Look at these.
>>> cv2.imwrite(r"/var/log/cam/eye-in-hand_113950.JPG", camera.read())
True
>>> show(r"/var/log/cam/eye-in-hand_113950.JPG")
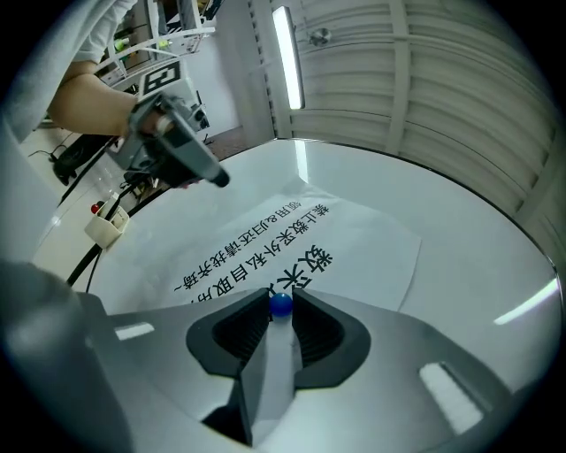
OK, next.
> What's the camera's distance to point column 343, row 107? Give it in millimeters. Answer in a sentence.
The image puts point column 343, row 107 at a depth of 1156 millimetres.
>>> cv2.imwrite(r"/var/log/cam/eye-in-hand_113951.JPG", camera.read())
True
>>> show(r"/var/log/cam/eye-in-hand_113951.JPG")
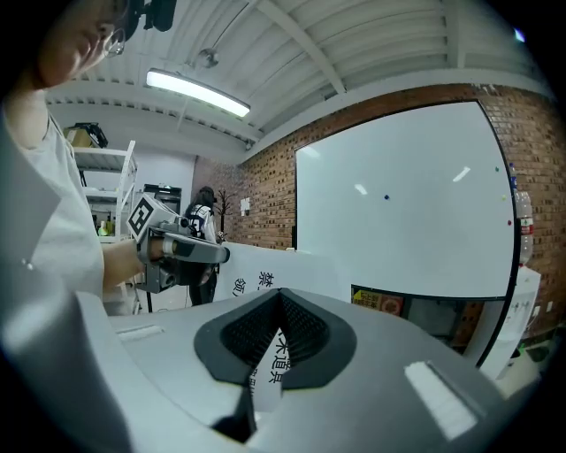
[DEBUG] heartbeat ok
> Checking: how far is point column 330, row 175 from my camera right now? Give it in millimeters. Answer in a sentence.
Point column 330, row 175 has a depth from the camera of 731 millimetres.
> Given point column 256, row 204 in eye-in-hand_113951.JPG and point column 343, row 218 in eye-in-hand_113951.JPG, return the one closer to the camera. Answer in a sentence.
Comparing point column 256, row 204 in eye-in-hand_113951.JPG and point column 343, row 218 in eye-in-hand_113951.JPG, the smaller distance from the camera belongs to point column 343, row 218 in eye-in-hand_113951.JPG.
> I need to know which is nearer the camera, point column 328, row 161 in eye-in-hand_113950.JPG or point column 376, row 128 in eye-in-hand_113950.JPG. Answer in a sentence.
Out of point column 328, row 161 in eye-in-hand_113950.JPG and point column 376, row 128 in eye-in-hand_113950.JPG, closest to the camera is point column 328, row 161 in eye-in-hand_113950.JPG.
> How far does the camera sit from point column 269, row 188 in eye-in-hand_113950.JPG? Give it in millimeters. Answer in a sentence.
From the lens, point column 269, row 188 in eye-in-hand_113950.JPG is about 233 millimetres away.
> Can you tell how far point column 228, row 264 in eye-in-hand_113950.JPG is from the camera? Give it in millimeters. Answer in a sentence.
The depth at point column 228, row 264 in eye-in-hand_113950.JPG is 134 millimetres.
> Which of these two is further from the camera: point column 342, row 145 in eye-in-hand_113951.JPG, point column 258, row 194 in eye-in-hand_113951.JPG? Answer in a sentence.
Comparing point column 342, row 145 in eye-in-hand_113951.JPG with point column 258, row 194 in eye-in-hand_113951.JPG, the object at greater depth is point column 258, row 194 in eye-in-hand_113951.JPG.
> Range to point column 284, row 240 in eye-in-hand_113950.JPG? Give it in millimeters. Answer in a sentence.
The z-distance from the camera to point column 284, row 240 in eye-in-hand_113950.JPG is 145 millimetres.
